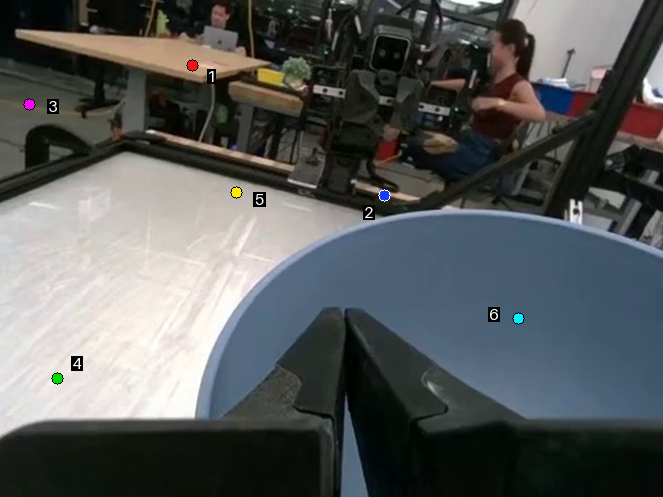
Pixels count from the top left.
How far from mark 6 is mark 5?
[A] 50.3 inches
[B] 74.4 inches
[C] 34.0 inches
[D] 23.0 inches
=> [D] 23.0 inches
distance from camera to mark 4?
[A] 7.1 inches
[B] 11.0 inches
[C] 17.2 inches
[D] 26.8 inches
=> [B] 11.0 inches
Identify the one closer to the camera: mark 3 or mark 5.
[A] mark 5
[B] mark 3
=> [A] mark 5
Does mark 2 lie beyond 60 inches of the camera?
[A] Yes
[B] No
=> [B] No
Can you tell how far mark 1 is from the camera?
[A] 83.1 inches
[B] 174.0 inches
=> [A] 83.1 inches
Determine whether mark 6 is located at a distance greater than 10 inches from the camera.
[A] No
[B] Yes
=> [A] No
